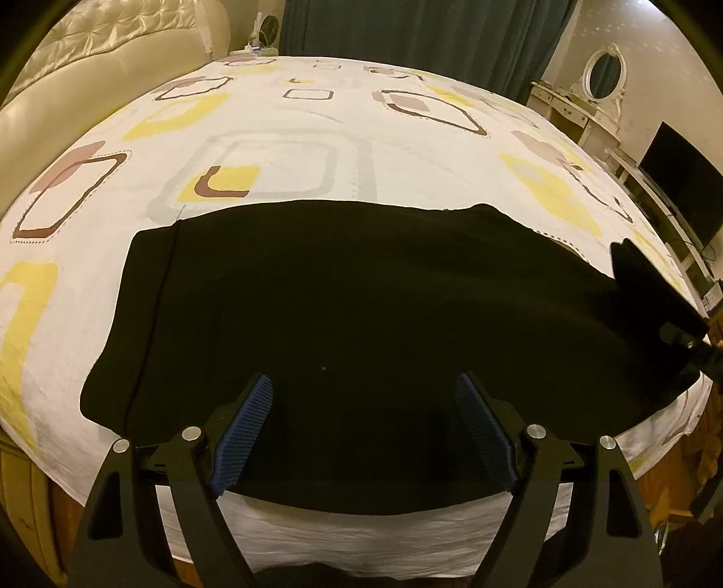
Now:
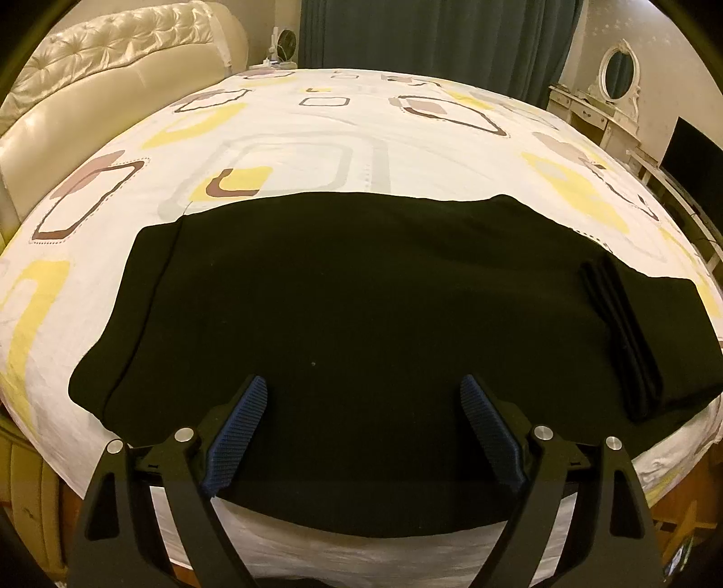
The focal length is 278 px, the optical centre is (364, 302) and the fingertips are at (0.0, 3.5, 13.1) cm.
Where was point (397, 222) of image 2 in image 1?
[389, 234]
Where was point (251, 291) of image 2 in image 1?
[256, 301]
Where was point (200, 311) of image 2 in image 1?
[207, 321]
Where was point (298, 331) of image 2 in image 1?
[302, 339]
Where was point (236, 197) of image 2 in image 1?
[228, 199]
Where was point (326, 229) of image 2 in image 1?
[321, 240]
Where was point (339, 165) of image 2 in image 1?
[326, 167]
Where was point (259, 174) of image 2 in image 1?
[247, 174]
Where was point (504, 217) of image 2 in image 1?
[485, 227]
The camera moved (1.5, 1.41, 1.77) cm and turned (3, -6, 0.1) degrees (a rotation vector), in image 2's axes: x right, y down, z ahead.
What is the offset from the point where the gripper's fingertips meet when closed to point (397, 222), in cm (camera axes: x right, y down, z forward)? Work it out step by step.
Same point in image 1: (389, 234)
Lens distortion: too large to triangulate
Depth ≈ 18.7 cm
Right of the camera ≈ 2.3 cm
Down from the camera ≈ -5.6 cm
From the fingertips = (right, down, depth) - fingertips = (2.3, -5.6, 18.7) - (0.0, 3.5, 13.1) = (2.3, -9.1, 5.6) cm
Would the fingertips close on that exact spot? no
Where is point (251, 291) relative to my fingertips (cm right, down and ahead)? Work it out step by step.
Same point in image 1: (256, 301)
Lens distortion: small
Without the rotation = (256, 301) rotated by (-3, 6, -0.1) degrees = (288, 316)
Shift in x = 288 - 251 = 37 px
Pixels from centre = 288 - 364 = -76 px
Depth = (focal length · move right - pixels from centre · move ahead) / shift = (278 · 1.5 - (-76) · 1.77) / 37 = (417 - (-134.52)) / 37 = 551.52 / 37 = 14.9 cm
Right of the camera ≈ -6.4 cm
Down from the camera ≈ -0.7 cm
From the fingertips = (right, down, depth) - fingertips = (-6.4, -0.7, 14.9) - (0.0, 3.5, 13.1) = (-6.4, -4.2, 1.8) cm
Would the fingertips close on that exact spot? no
